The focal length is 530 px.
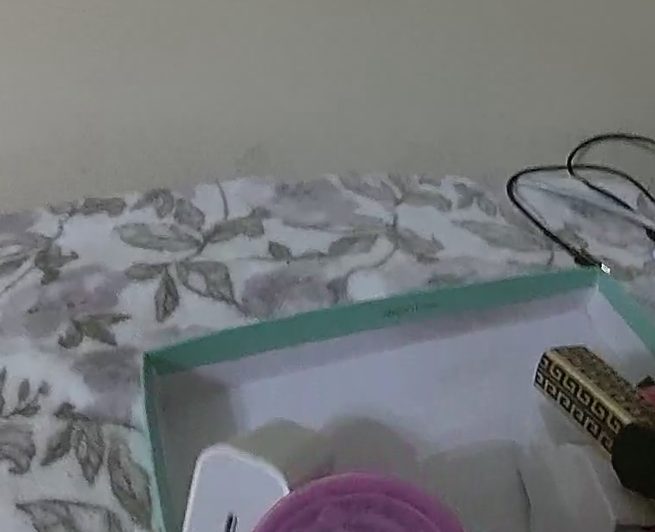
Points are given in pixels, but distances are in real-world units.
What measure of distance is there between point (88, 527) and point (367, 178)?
28.4 cm

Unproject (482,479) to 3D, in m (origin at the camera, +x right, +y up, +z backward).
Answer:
(0.060, -0.079, -0.182)

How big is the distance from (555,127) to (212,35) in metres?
0.29

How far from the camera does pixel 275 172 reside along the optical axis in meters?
0.41

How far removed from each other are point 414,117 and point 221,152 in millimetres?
148

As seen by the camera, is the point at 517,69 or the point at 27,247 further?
the point at 517,69

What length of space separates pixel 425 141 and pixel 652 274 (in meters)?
0.20

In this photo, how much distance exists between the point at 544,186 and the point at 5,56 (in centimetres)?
41.0

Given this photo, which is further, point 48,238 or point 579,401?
point 48,238

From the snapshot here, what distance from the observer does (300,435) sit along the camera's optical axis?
151 millimetres

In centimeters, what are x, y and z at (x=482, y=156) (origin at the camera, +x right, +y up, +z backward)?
(12.7, 9.8, -43.0)

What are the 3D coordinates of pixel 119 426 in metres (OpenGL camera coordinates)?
(-0.086, -0.062, -0.197)

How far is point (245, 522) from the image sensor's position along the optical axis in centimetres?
12.0

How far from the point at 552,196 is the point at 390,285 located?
0.630 feet

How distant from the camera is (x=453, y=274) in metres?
0.28

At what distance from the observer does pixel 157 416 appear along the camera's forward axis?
0.595 ft

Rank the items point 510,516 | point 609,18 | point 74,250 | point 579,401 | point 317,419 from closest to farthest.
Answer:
point 579,401 → point 510,516 → point 317,419 → point 74,250 → point 609,18

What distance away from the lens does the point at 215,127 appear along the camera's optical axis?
0.38 metres

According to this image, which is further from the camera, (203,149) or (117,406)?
(203,149)

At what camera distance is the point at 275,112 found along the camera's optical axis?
0.38 metres

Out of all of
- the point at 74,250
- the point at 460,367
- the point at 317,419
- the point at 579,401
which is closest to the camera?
the point at 579,401

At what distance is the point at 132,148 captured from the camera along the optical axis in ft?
1.22

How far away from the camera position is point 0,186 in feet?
1.18
